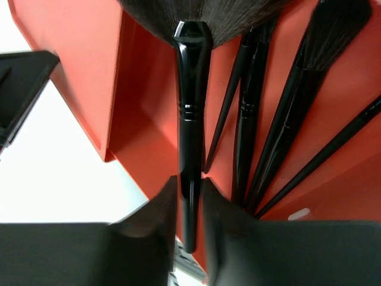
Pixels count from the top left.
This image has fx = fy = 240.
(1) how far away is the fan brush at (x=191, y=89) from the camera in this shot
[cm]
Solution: About 9.6 centimeters.
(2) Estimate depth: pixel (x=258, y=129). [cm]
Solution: About 16.2 centimeters.
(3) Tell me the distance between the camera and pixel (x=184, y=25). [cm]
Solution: About 8.4 centimeters.
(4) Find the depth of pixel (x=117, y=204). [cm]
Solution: About 57.4 centimeters.
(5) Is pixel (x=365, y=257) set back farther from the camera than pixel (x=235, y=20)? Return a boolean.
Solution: False
